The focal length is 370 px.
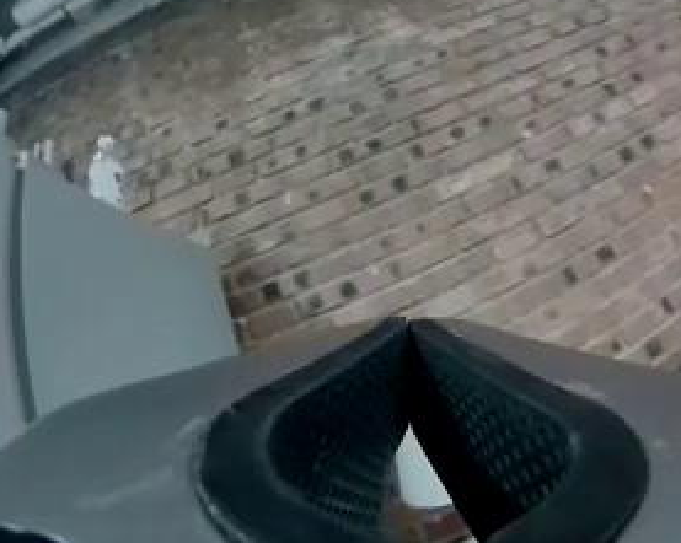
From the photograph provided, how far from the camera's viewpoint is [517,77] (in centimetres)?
77.7

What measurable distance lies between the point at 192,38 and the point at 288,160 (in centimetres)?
59.4

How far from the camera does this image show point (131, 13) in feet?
3.59

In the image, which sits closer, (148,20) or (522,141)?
(522,141)

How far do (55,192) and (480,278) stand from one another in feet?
2.39

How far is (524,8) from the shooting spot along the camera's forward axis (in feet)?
2.58

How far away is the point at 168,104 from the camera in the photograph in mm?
977

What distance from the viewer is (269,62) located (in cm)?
92.6

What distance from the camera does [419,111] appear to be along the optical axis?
821 mm

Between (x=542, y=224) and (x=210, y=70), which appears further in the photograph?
(x=210, y=70)

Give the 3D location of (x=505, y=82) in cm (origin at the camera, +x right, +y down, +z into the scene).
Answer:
(41.2, -45.5, 78.1)

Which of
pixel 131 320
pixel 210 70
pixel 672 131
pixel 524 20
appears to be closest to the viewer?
pixel 131 320

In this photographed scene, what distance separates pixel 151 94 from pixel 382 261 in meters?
0.85

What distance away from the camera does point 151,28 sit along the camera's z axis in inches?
41.47

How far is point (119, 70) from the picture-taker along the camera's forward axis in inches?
41.20

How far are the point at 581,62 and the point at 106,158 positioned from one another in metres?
1.14

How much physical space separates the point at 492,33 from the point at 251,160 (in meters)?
0.74

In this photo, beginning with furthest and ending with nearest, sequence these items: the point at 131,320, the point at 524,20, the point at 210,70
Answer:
1. the point at 210,70
2. the point at 524,20
3. the point at 131,320

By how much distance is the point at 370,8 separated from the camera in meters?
0.89

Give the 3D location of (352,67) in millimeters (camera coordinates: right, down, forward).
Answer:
(22, -526, 870)

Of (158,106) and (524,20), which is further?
(158,106)

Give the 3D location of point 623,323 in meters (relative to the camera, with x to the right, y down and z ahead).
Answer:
(0.578, 0.148, 0.683)

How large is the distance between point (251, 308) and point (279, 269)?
10.5 cm
